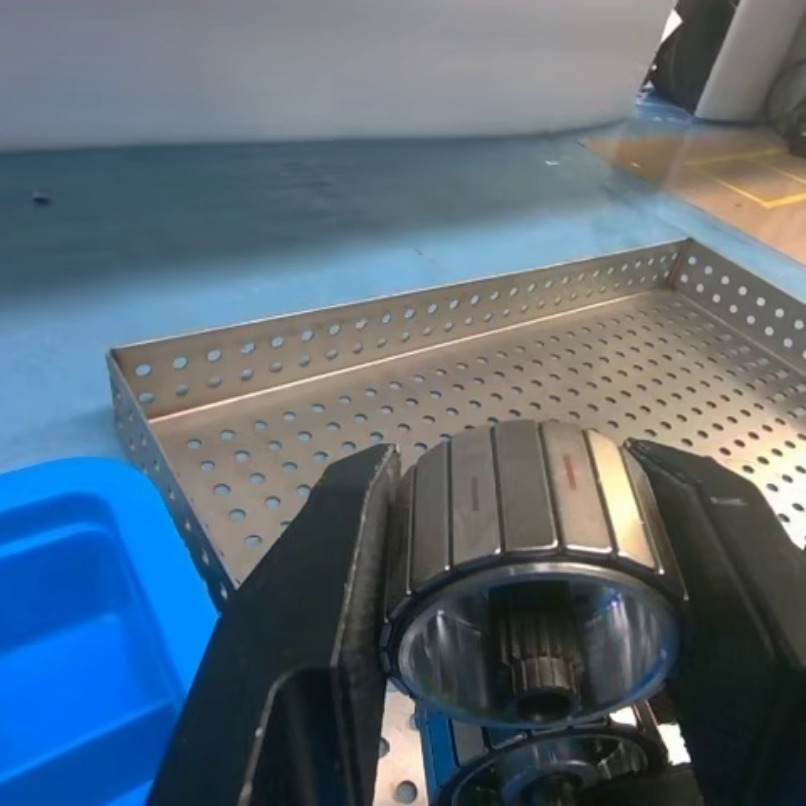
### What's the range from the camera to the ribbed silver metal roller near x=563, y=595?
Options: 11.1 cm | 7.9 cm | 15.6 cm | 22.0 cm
7.9 cm

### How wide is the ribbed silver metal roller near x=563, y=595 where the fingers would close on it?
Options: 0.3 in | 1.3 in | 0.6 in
1.3 in

